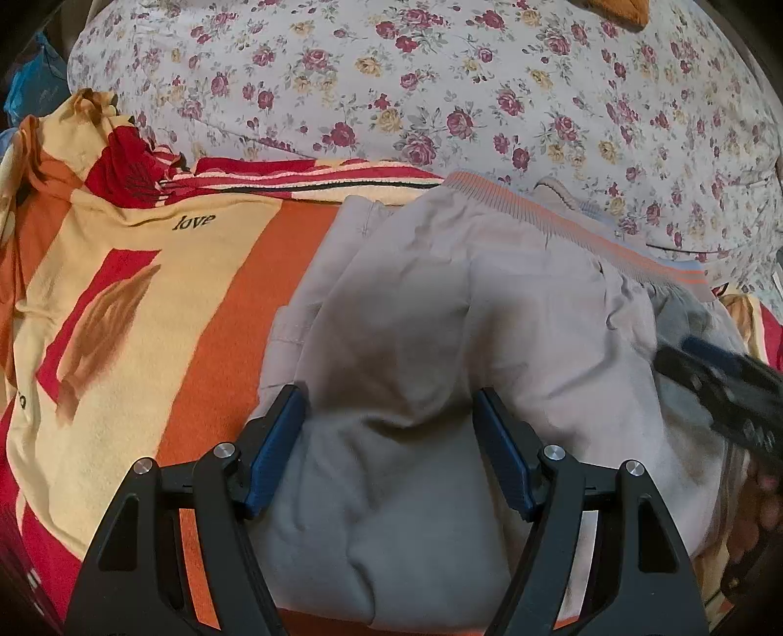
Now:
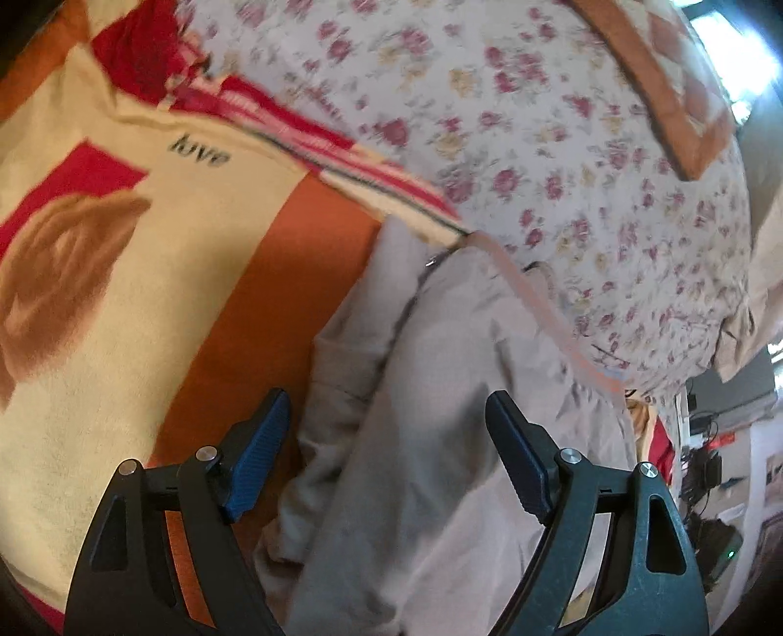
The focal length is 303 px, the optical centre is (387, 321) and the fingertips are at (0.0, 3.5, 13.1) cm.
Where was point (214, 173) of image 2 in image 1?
[205, 230]
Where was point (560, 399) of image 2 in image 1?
[608, 302]
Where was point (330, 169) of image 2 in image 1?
[299, 189]
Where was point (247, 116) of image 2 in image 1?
[221, 182]
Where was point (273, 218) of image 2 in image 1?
[255, 242]
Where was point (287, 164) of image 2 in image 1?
[264, 200]
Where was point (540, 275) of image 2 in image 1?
[549, 191]
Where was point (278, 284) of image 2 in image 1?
[261, 285]
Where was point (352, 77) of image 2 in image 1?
[285, 114]
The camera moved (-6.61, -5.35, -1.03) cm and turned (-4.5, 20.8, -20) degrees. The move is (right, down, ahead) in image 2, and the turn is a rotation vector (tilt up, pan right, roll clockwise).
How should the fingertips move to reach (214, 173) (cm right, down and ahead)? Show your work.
Match in image 1: (205, 230)
Lens distortion: significant, but it mostly cancels in the depth
Without the rotation = (205, 230) rotated by (4.5, -20.8, 20) degrees = (65, 61)
Parallax in x = 65 - 214 = -149 px
Pixels from centre = 65 - 387 = -322 px
Depth = (focal length * move right - pixels from centre * move ahead) / parallax = (303 * (-6.61) - (-322) * (-1.03)) / (-149) = (-2002.83 - 331.66) / (-149) = -2334.49 / (-149) = 15.7 cm
Right of the camera ~ -11.4 cm
Down from the camera ~ -9.7 cm
From the fingertips = (right, down, depth) - fingertips = (-11.4, -9.7, 15.7) - (0.0, 3.5, 13.1) = (-11.4, -13.2, 2.6) cm
Between the fingers? no
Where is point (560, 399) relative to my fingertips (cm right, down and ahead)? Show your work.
Match in image 1: (608, 302)
Lens distortion: significant, but it mostly cancels in the depth
Without the rotation = (608, 302) rotated by (4.5, -20.8, 20) degrees = (470, 331)
Parallax in x = 470 - 560 = -90 px
Pixels from centre = 470 - 387 = 83 px
Depth = (focal length * move right - pixels from centre * move ahead) / parallax = (303 * (-6.61) - 83 * (-1.03)) / (-90) = (-2002.83 - (-85.49)) / (-90) = -1917.34 / (-90) = 21.3 cm
Right of the camera ~ 14.2 cm
Down from the camera ~ 6.4 cm
From the fingertips = (right, down, depth) - fingertips = (14.2, 6.4, 21.3) - (0.0, 3.5, 13.1) = (14.2, 2.9, 8.2) cm
Between the fingers? no
